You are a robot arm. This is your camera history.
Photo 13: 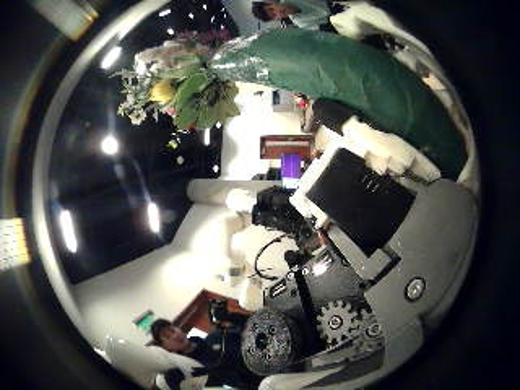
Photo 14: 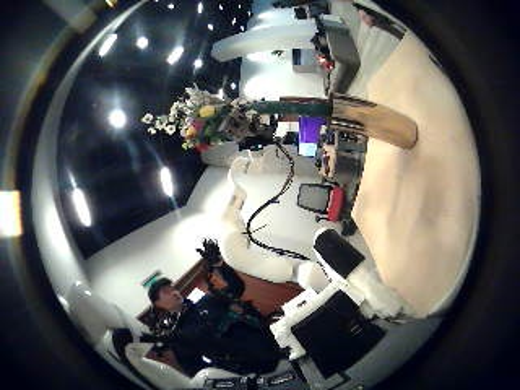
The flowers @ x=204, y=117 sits 33 cm from the camera.
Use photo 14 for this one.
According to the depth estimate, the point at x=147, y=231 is 157 cm from the camera.
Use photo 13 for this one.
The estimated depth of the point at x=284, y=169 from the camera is 219 cm.
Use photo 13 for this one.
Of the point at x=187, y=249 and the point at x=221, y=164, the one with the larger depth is the point at x=221, y=164.
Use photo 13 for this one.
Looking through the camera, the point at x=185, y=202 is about 290 cm away.
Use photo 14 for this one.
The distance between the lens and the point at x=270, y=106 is 30 cm.
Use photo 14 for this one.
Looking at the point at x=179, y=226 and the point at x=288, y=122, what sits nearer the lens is the point at x=179, y=226.
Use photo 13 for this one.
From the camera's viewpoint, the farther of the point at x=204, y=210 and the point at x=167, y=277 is the point at x=204, y=210.
